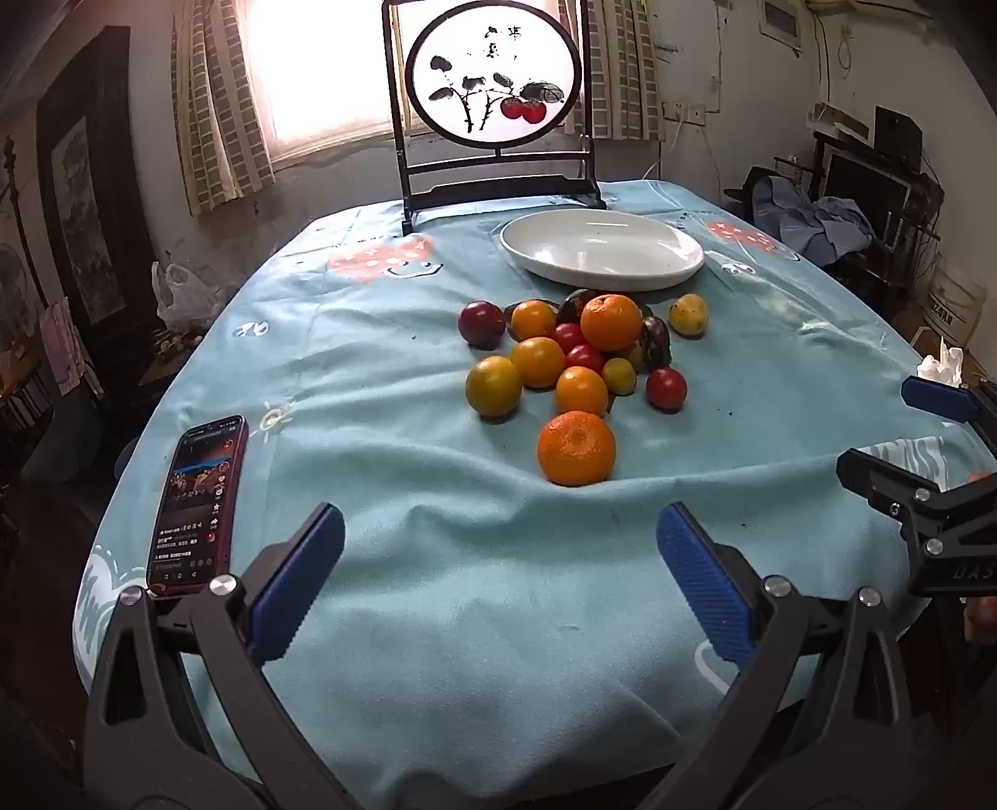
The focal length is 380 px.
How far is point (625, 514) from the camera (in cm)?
18.1
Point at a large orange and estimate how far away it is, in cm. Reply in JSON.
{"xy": [576, 445], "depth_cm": 20.3}
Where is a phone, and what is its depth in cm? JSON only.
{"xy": [192, 535], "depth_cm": 18.4}
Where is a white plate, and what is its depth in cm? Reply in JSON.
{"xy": [614, 251], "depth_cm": 46.4}
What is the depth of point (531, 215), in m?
0.507
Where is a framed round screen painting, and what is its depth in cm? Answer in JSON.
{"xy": [493, 74], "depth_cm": 48.7}
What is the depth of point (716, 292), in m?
0.383
